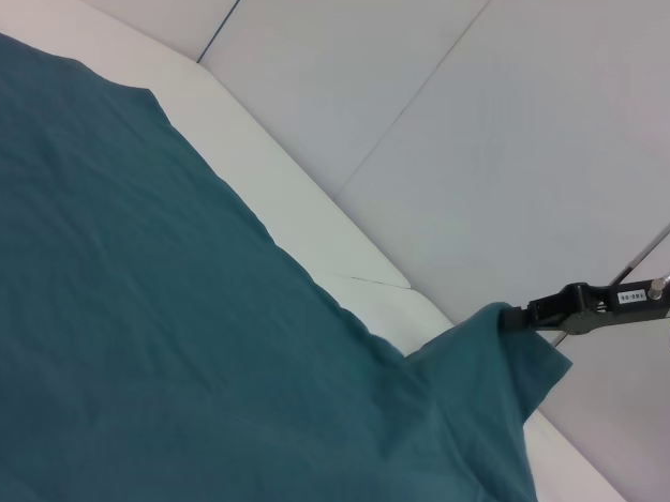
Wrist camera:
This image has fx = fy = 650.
In the comparison between the spot at pixel 385,244 and the spot at pixel 26,449, the closer to the camera is the spot at pixel 26,449.
From where the picture was taken, the spot at pixel 297,391 is about 43.8 cm away.
The depth of the spot at pixel 49,286 is 35.5 cm.
Checking the spot at pixel 170,325 against the spot at pixel 278,310, the one with less depth is the spot at pixel 170,325.
